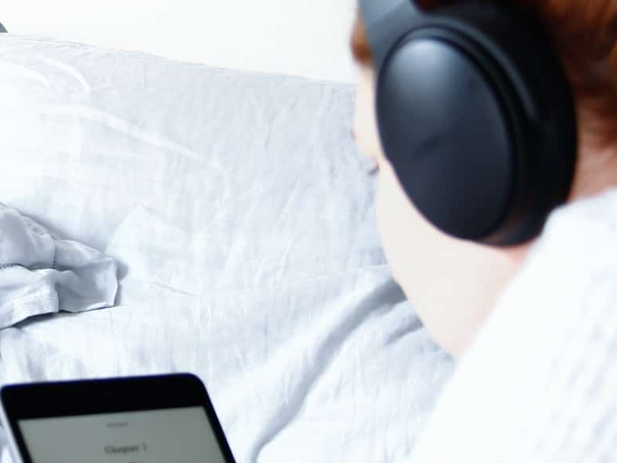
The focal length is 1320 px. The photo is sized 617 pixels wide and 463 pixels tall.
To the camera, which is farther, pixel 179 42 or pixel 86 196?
pixel 179 42

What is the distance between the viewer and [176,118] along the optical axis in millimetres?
1437

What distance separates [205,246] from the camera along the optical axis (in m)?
1.36

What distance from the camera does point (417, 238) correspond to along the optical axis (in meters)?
0.62

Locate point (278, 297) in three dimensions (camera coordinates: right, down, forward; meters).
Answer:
(-0.03, 0.06, 1.26)

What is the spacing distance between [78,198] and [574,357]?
40.7 inches

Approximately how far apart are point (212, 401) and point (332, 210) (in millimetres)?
263

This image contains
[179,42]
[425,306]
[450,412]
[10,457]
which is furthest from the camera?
[179,42]

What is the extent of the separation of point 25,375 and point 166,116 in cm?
35

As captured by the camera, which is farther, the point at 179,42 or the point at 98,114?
the point at 179,42

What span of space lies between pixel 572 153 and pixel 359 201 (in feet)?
2.74

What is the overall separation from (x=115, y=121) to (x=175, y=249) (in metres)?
0.17

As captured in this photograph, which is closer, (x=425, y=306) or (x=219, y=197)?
(x=425, y=306)

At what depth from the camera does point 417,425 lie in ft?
3.87

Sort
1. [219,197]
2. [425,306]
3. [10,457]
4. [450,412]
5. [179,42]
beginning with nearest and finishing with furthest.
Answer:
[450,412] < [425,306] < [10,457] < [219,197] < [179,42]

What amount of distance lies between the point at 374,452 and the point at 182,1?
0.90 meters

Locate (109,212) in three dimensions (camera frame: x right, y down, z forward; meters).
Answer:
(-0.21, -0.02, 1.39)

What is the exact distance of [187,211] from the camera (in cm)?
138

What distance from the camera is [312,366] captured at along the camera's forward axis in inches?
48.0

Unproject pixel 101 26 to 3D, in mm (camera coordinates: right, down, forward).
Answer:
(-289, -287, 1839)

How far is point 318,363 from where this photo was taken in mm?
1224

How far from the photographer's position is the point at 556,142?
53 cm

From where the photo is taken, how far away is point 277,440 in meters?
1.19
